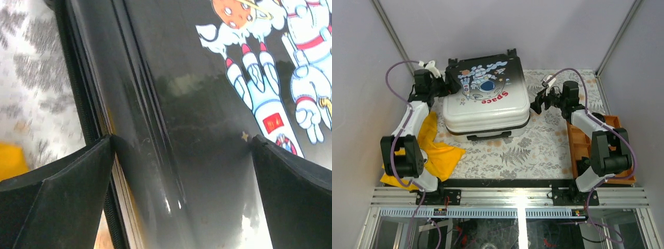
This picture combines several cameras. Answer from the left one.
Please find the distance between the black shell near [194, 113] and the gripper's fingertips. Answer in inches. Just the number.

0.9

